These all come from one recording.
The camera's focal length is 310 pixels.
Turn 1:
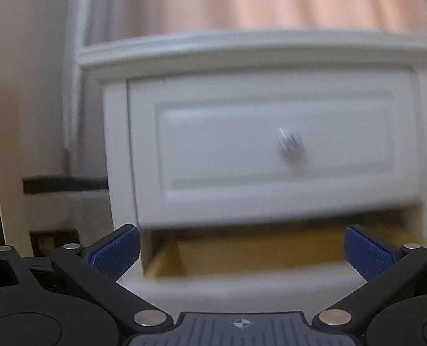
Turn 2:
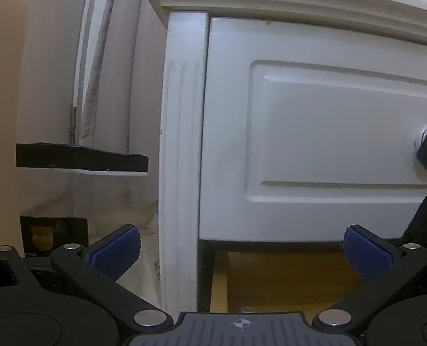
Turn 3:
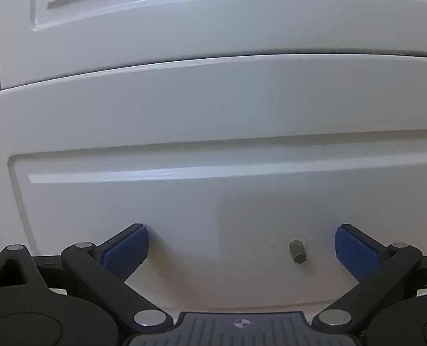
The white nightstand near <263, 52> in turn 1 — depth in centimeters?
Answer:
About 35.9 centimetres.
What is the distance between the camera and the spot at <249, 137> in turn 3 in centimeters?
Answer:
About 18.6 centimetres.
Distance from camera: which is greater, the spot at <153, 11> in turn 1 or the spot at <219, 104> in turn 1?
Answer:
The spot at <153, 11> in turn 1.
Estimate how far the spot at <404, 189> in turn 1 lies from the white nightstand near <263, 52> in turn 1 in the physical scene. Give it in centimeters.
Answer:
About 26.8 centimetres.
